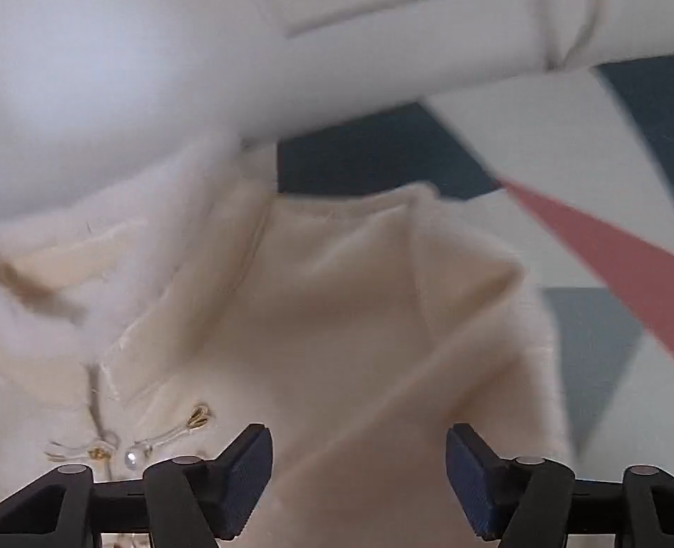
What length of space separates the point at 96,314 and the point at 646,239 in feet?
0.809

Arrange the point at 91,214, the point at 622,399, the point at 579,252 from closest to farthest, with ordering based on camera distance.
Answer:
1. the point at 622,399
2. the point at 579,252
3. the point at 91,214

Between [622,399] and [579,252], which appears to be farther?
[579,252]

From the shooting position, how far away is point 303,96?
0.886 ft

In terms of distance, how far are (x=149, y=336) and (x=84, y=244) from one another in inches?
2.65

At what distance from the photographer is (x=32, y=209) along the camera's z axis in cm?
29.7

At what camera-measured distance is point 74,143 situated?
263 mm

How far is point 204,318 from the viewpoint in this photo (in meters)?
0.225

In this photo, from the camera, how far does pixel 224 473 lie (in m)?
0.096

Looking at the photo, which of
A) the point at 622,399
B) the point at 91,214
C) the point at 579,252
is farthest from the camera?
the point at 91,214

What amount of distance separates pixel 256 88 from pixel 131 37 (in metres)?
0.071

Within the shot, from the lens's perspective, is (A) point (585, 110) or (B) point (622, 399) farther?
(A) point (585, 110)

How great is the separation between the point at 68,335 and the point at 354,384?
0.423 feet

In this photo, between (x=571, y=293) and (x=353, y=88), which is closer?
(x=571, y=293)

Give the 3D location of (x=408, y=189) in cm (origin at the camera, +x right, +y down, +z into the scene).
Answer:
(3.2, -3.8, 23.3)

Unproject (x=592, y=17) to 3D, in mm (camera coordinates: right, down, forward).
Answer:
(136, -142, 239)

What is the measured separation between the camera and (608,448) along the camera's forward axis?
178 mm

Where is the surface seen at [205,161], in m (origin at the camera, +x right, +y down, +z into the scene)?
(-0.061, -0.053, 0.238)

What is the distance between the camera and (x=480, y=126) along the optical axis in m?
0.253

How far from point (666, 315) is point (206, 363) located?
199mm

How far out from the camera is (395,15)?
9.16 inches

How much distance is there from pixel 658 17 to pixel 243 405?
0.301 m

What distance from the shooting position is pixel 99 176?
0.938 ft
